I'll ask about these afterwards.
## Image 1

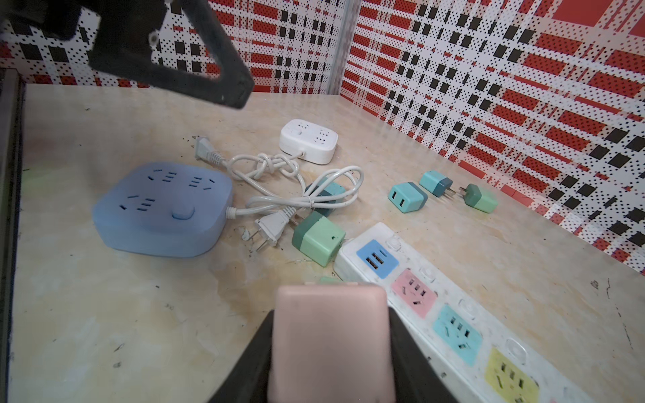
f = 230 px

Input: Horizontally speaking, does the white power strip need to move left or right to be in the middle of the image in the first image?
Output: left
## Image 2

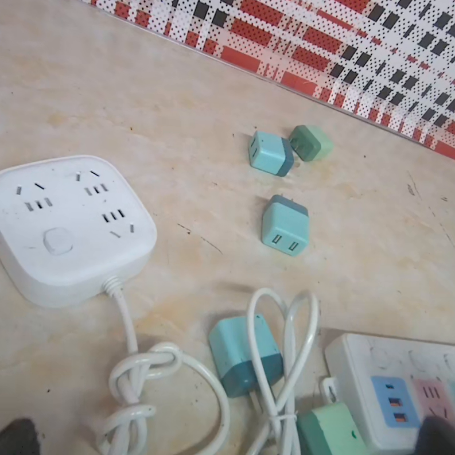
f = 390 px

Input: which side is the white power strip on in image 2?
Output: right
